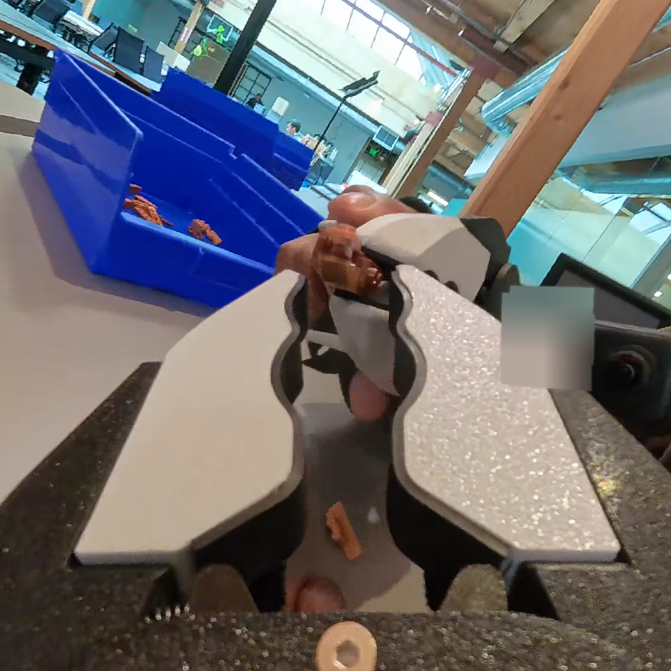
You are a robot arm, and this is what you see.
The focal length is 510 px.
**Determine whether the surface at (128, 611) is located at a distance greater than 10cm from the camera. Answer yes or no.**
no

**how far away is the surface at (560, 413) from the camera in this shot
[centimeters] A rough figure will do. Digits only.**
8

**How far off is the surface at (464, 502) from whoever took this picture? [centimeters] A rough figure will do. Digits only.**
7

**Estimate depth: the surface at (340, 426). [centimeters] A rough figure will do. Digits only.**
36

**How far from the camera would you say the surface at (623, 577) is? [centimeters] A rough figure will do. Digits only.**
6

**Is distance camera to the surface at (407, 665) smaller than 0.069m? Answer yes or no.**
yes

